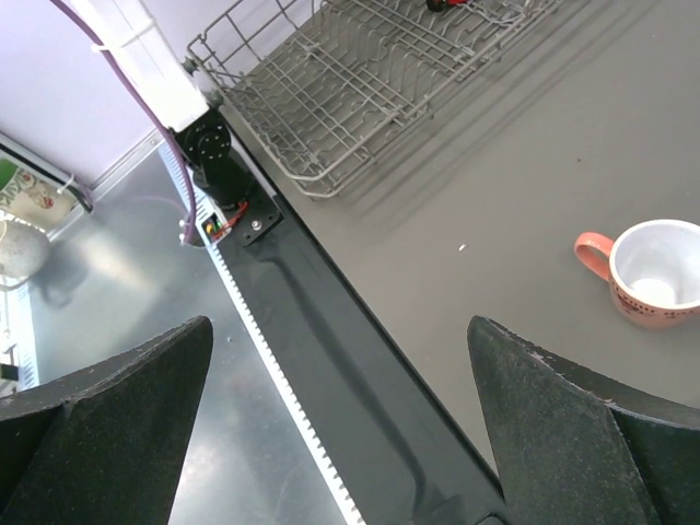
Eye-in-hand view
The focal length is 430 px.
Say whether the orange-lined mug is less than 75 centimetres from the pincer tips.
Yes.
